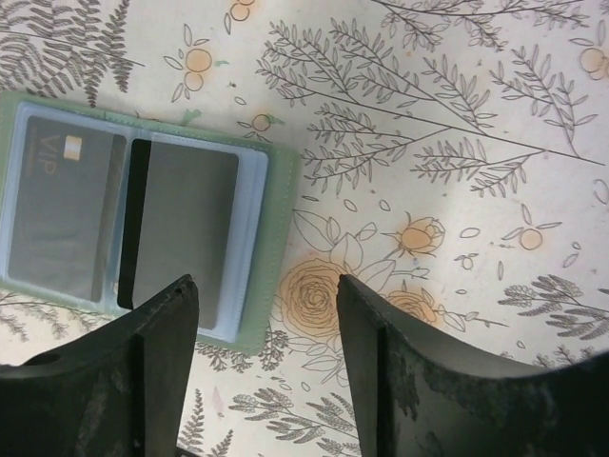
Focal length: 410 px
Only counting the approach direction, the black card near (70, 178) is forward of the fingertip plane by 6.9 cm.
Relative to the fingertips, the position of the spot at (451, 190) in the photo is higher.
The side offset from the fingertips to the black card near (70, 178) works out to 9.8 cm to the left.
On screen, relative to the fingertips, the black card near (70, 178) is higher.
